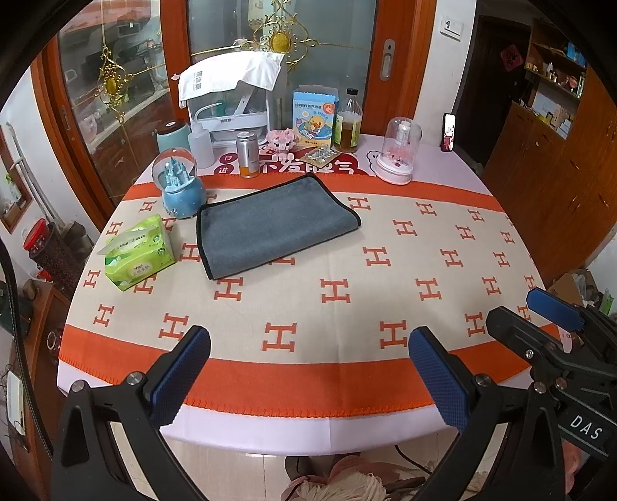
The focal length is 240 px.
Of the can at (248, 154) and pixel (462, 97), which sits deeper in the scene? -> It's pixel (462, 97).
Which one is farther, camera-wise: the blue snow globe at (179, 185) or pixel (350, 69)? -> It would be pixel (350, 69).
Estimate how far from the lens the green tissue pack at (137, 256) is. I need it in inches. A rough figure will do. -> That's 13 in.
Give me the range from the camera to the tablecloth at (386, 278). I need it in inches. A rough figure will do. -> Roughly 16 in.
